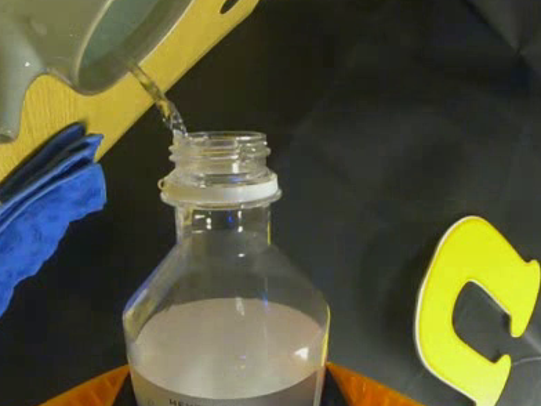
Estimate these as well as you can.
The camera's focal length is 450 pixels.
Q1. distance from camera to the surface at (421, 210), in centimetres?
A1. 58.0 cm

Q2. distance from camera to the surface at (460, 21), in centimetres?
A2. 58.9 cm

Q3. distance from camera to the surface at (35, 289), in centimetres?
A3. 38.1 cm

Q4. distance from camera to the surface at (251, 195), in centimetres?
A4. 10.4 cm

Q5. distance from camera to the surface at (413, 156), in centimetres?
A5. 58.3 cm

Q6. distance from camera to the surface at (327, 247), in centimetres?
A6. 51.4 cm

